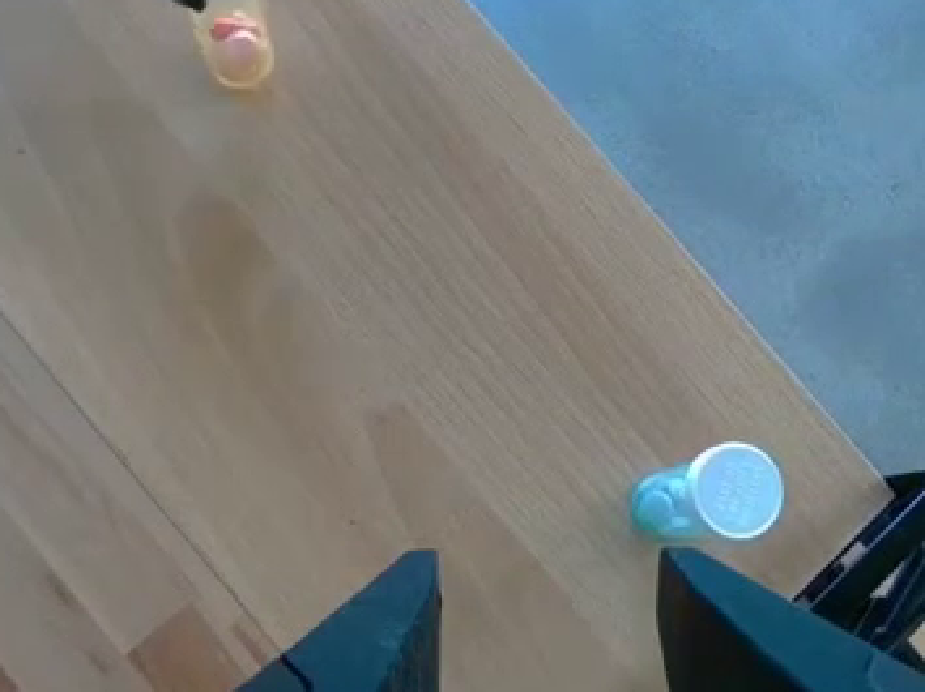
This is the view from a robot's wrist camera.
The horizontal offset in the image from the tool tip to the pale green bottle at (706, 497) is 1.9 in to the right.
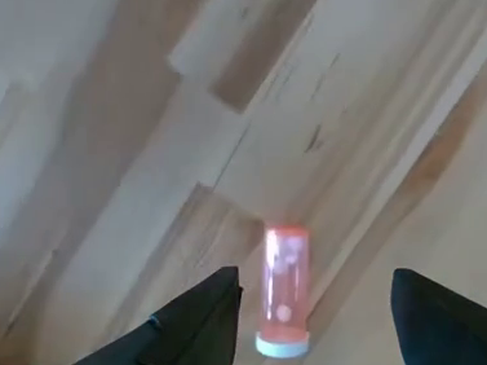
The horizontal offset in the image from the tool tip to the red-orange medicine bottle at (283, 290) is 0.5 in to the left.
